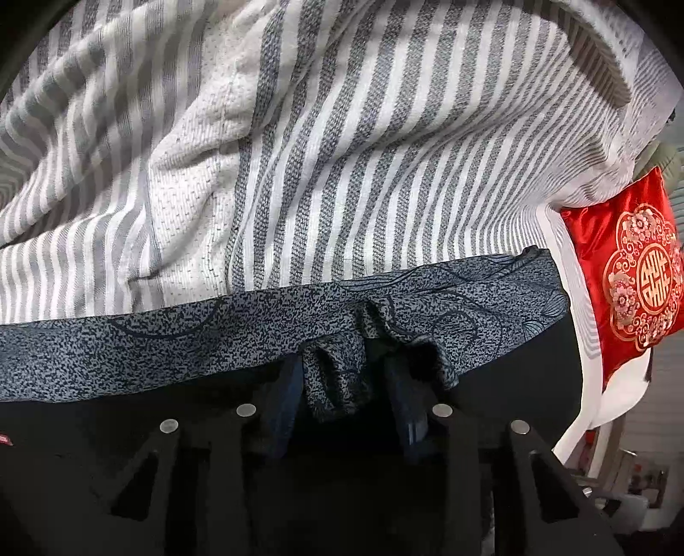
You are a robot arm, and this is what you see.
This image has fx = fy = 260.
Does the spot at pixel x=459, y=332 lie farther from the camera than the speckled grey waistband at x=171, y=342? Yes.
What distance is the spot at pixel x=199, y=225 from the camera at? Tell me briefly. 0.11 m.
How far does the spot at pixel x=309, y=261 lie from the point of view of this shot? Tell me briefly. About 0.14 m.
